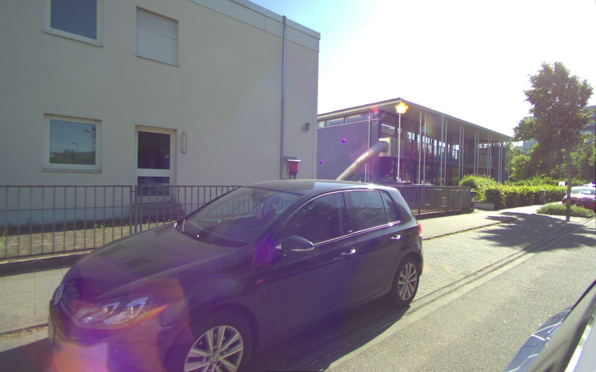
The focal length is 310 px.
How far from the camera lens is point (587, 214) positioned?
15051 millimetres

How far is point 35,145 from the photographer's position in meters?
8.27

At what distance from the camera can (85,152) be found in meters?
11.2

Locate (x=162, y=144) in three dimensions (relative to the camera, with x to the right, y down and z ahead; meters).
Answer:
(-5.55, -1.56, 13.05)

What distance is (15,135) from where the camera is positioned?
800cm

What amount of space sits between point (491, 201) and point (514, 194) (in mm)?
3232

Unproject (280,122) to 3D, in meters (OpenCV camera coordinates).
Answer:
(-0.61, -2.52, 13.51)

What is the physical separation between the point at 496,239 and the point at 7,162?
12.9 metres

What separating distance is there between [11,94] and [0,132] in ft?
3.25

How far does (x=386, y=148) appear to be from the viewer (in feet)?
74.2

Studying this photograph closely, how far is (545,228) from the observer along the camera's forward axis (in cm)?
1040

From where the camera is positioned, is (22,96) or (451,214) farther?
(451,214)

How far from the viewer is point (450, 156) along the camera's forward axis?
95.2ft

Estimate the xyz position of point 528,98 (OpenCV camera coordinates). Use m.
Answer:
(13.02, -4.49, 17.10)

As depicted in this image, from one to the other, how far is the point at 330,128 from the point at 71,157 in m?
20.1

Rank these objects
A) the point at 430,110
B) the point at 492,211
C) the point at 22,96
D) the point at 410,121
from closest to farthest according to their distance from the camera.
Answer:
1. the point at 22,96
2. the point at 492,211
3. the point at 430,110
4. the point at 410,121

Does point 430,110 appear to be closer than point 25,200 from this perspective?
No

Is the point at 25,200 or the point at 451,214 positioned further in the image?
the point at 451,214

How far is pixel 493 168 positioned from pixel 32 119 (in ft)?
148

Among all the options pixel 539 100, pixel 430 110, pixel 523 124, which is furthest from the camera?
pixel 430 110

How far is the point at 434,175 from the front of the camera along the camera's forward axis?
3072cm

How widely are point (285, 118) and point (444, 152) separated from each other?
2011 cm

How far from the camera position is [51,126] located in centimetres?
855
